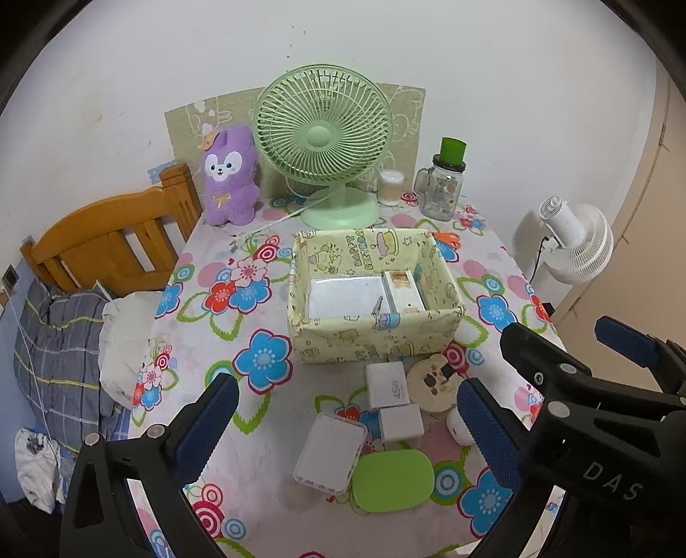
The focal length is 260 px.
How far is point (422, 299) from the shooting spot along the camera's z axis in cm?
38.8

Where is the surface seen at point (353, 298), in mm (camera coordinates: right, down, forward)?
(11, -3, 400)

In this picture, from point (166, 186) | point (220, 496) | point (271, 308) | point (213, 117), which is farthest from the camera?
point (166, 186)

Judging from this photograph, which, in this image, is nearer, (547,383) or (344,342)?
(547,383)

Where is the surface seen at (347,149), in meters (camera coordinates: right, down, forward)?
(0.002, -0.225, 0.349)

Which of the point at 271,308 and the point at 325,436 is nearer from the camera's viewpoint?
the point at 325,436

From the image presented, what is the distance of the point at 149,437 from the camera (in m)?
0.060

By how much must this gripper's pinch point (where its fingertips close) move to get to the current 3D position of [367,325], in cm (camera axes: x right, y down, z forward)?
(2.2, -0.9, 13.5)

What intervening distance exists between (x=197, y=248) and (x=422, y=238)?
0.450 meters

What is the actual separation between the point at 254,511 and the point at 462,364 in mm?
330

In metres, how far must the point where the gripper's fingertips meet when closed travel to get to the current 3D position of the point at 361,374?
0.211

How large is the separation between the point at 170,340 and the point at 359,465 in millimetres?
334

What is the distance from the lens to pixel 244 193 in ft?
1.641

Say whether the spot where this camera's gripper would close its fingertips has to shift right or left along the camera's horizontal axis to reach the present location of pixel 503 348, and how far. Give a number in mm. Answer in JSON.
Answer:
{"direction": "right", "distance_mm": 76}

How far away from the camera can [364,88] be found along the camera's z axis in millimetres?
280

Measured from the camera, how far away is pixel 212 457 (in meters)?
0.250

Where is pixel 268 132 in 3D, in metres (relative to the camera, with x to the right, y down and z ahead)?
(-0.121, -0.259, 0.335)

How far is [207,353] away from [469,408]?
1.168 feet

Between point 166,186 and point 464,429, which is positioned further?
point 166,186

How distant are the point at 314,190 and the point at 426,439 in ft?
1.937

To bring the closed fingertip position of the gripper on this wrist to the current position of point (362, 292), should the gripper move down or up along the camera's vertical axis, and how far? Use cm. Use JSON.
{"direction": "up", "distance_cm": 4.6}

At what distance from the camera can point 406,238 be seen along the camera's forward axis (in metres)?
0.374

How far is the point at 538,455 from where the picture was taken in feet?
0.158

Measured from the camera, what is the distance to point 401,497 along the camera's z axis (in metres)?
0.225

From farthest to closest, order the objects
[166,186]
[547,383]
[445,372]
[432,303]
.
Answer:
[166,186] > [432,303] > [445,372] > [547,383]

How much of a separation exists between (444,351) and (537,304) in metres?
0.241

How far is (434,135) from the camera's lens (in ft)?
1.745
